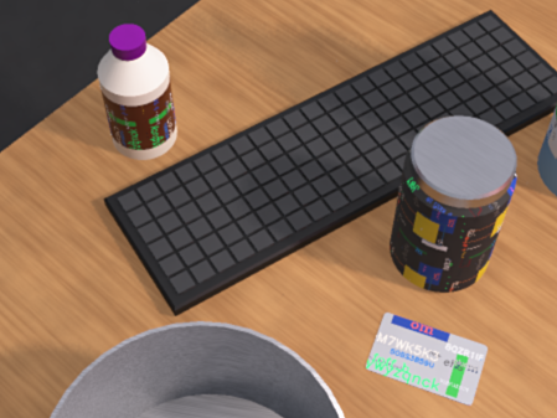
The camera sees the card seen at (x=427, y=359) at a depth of 77.2 cm.
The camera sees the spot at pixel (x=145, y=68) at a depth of 80.3 cm.
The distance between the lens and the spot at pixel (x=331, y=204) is 83.4 cm.
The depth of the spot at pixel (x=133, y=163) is 88.0 cm.
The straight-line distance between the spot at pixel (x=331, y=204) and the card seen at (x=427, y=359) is 15.6 cm.
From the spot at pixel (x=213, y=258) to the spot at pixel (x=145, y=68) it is 16.9 cm.
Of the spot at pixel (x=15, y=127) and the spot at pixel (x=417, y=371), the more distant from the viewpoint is the spot at pixel (x=15, y=127).
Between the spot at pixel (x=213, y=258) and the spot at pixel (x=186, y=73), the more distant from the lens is the spot at pixel (x=186, y=73).
